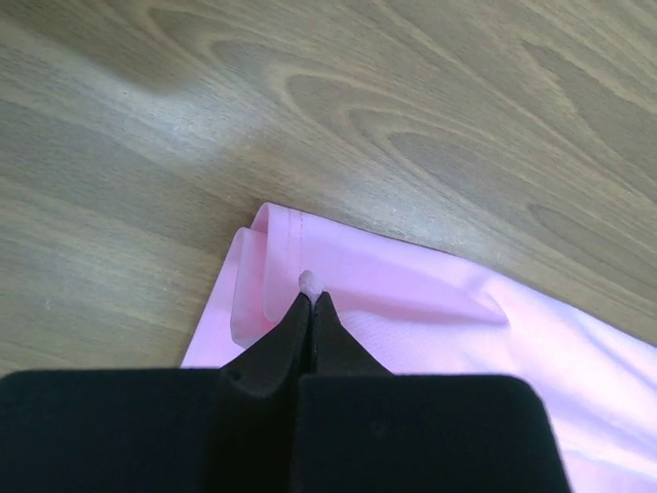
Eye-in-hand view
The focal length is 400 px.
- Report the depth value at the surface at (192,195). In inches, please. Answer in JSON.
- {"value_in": 7.4}
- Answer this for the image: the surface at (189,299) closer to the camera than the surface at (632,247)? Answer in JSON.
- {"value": true}
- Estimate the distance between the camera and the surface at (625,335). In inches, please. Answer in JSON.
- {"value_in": 10.4}
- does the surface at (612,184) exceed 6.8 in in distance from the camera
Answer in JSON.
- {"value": true}
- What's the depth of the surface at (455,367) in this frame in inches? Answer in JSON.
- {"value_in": 9.2}
